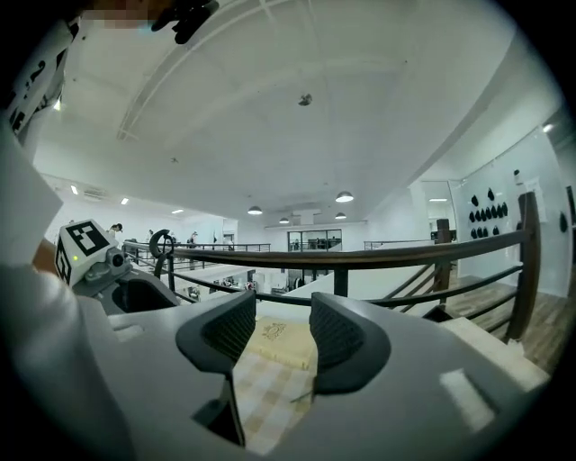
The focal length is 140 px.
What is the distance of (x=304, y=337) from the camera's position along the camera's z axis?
0.337 m

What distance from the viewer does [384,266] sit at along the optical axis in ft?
1.531

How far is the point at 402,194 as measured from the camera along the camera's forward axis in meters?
2.668

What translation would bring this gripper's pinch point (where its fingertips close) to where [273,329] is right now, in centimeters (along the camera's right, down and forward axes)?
(-3.1, 28.3, 27.3)

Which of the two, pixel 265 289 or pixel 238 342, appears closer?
pixel 238 342

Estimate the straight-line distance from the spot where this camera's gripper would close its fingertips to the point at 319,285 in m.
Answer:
1.972

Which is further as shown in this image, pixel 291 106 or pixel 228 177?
pixel 228 177

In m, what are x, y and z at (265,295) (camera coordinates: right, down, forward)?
(-0.099, 0.358, 0.657)

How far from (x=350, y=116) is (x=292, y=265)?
316.9cm

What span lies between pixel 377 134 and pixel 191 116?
162.07 inches

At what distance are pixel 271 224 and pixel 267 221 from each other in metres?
0.231

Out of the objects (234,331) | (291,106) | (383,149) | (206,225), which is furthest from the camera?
(206,225)

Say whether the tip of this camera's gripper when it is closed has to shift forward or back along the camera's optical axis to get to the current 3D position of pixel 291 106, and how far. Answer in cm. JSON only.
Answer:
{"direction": "forward", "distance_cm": 198.8}

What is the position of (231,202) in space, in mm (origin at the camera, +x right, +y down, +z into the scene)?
(-2199, -1009, 5377)

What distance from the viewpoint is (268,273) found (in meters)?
6.627

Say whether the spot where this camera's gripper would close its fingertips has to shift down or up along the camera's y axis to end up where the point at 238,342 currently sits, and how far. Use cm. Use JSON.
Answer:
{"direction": "down", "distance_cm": 1.9}

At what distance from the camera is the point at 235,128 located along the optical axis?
249.4cm

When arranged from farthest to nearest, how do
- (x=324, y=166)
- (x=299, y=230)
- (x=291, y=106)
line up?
(x=299, y=230) → (x=324, y=166) → (x=291, y=106)

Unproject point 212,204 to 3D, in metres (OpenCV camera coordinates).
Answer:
(-2.936, -0.884, 5.145)

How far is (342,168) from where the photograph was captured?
372.5 centimetres

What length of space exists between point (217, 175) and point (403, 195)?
5214 mm

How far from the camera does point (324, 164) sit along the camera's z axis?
11.827ft

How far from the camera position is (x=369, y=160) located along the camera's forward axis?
3283 mm

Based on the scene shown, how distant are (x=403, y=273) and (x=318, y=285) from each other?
4.402 feet

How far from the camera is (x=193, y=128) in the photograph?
2284 millimetres

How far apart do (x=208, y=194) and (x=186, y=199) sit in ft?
2.932

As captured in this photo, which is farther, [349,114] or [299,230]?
[299,230]
